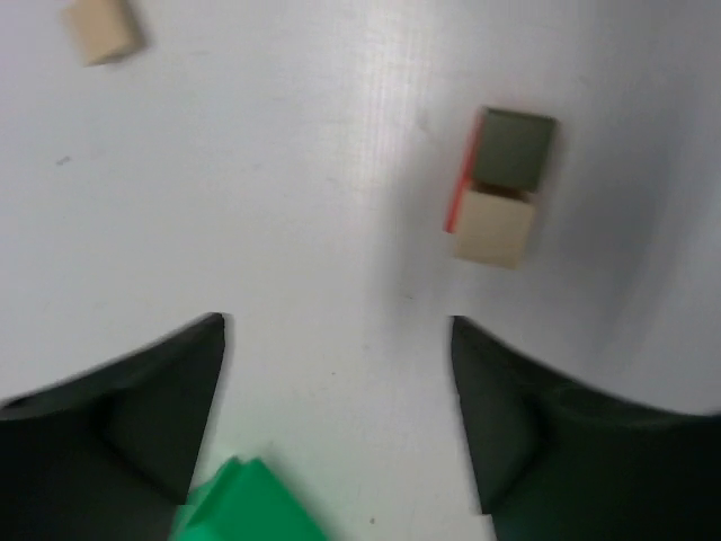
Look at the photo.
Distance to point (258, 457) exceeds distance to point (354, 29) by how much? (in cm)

13 centimetres

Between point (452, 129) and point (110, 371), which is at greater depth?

Point (452, 129)

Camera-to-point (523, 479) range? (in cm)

8 centimetres

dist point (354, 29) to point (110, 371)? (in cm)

21 centimetres

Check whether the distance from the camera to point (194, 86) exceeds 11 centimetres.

Yes

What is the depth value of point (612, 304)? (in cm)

24 centimetres

